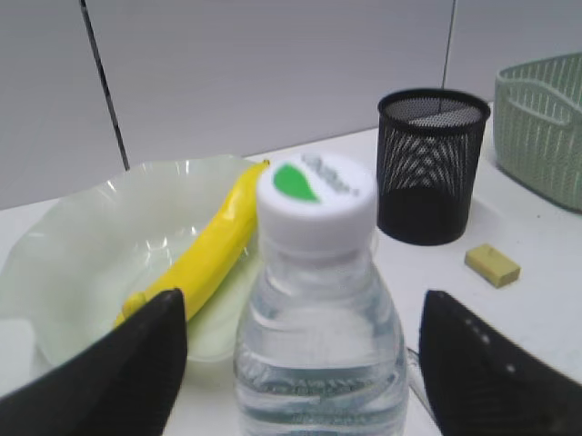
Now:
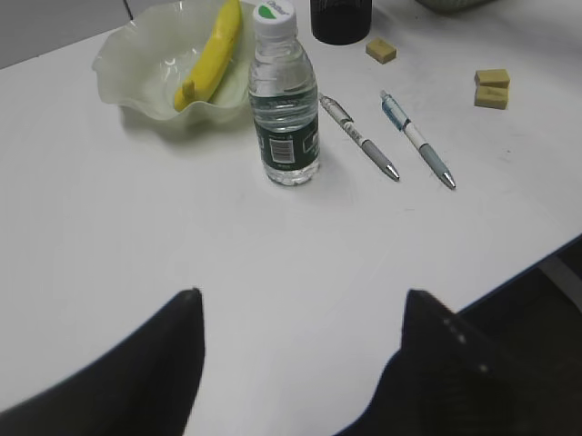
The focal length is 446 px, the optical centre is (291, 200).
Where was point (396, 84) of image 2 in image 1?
[532, 331]
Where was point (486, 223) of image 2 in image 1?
out of view
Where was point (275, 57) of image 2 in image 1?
[309, 300]
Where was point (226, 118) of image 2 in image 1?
[209, 364]
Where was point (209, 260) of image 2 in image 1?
out of view
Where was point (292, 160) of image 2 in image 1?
out of view
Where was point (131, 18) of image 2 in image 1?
[129, 179]
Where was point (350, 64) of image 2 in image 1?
[439, 280]
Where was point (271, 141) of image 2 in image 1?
out of view
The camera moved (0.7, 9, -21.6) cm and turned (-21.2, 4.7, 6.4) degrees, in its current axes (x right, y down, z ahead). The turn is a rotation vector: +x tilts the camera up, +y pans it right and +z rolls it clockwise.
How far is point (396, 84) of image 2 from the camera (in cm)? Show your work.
In image 1: (532, 331)
Lens distortion: small
Corrected for the turn = (532, 331) rotated by (21.2, -4.7, -6.4) degrees = (484, 137)
Shift in x = 484 - 396 = 88 px
Pixels from centre = 484 - 291 = 193 px
Depth = (focal length · move right - pixels from centre · move ahead) / shift = (446 · 0.7 - 193 · (-21.6)) / 88 = (312.2 - (-4168.8)) / 88 = 4481 / 88 = 50.9 cm
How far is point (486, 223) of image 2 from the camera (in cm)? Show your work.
In image 1: out of view, so can't triangulate
Depth ≈ 40.0 cm
